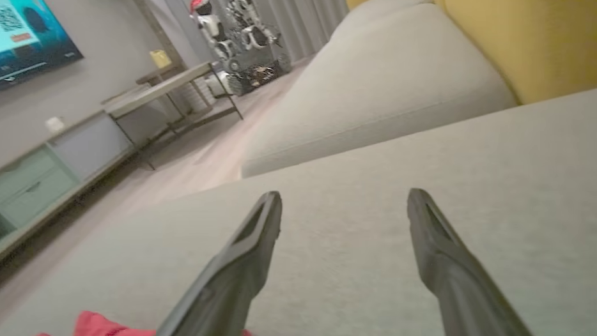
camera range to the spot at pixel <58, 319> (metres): 0.385
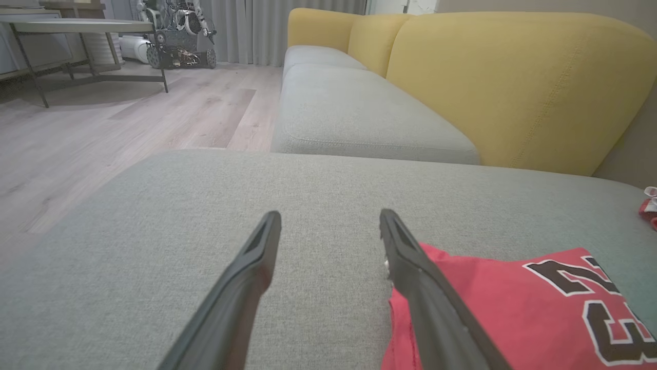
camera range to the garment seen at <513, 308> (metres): 0.172
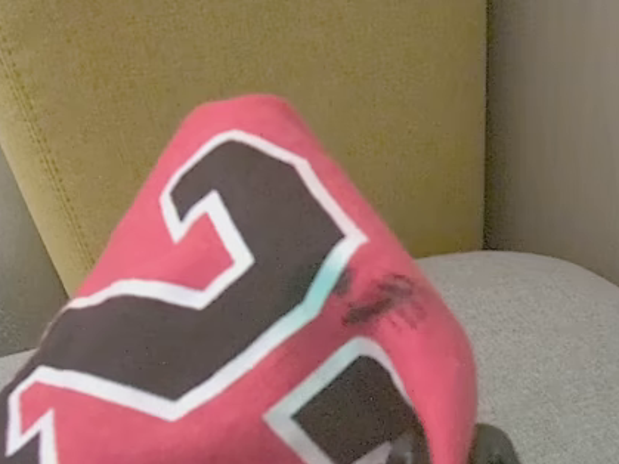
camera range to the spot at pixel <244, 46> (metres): 0.443
